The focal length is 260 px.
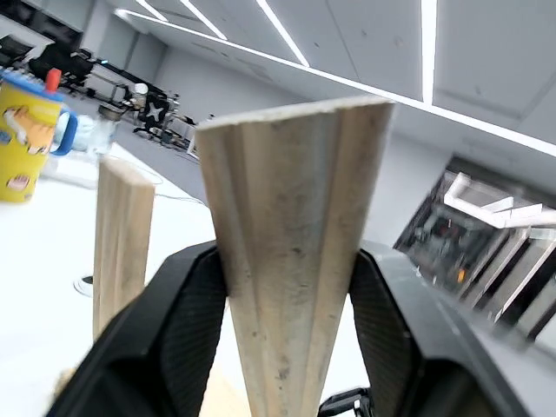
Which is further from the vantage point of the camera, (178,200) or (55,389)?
(178,200)

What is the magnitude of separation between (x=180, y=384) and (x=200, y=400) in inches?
0.62

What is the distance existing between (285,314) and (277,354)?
21mm

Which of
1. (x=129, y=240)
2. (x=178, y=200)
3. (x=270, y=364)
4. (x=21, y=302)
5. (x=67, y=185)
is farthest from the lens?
(x=178, y=200)

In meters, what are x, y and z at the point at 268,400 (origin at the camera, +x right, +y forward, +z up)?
(-0.006, 0.110, -0.072)

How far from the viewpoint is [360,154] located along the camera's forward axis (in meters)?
0.063

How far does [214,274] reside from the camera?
0.261ft

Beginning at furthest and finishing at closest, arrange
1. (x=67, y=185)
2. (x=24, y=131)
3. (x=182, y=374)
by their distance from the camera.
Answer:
1. (x=67, y=185)
2. (x=24, y=131)
3. (x=182, y=374)

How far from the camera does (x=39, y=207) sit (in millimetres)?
493

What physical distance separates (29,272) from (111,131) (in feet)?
2.122

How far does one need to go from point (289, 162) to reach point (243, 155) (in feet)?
0.036

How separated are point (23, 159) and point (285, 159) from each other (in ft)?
1.965

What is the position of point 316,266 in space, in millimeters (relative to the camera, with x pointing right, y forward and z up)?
(10, 77, -11)

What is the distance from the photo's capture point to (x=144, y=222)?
0.168m

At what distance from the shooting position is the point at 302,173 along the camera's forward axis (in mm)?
62

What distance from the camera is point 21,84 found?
1.334 ft

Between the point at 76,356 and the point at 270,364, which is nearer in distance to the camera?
the point at 270,364

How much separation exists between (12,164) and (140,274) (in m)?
0.465

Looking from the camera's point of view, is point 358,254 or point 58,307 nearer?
point 358,254

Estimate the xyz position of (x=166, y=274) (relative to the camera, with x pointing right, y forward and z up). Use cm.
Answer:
(-3.1, 6.9, -1.2)

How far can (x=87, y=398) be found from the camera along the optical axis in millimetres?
43

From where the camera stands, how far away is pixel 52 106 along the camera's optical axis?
1.457 feet

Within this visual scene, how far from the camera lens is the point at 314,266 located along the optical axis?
0.077 m
